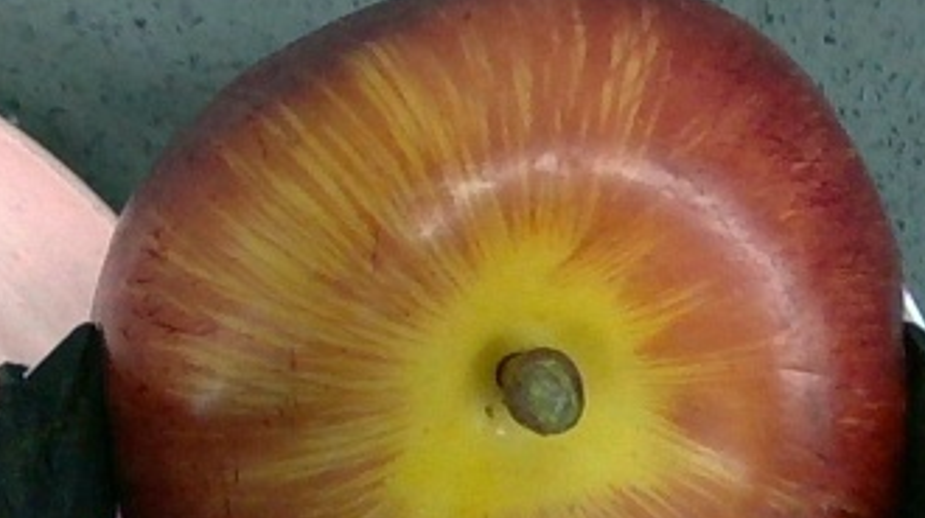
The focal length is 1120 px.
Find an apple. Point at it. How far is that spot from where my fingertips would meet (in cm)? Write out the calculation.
Where the fingertips would meet: at (498, 369), depth ≈ 10.2 cm
Apple: at (494, 309), depth ≈ 8.8 cm
Forward = object depth - fingertip depth = 8.8 - 10.2 = -1.4 cm
Right of the fingertips ≈ -0.2 cm
Down from the fingertips ≈ -0.7 cm
Straight-line distance = √(forward² + right² + down²) = √((-1.4)² + (-0.2)² + (-0.7)²) = 1.6 cm
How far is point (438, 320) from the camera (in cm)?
8.8
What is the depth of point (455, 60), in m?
0.091
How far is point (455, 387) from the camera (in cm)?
8.8
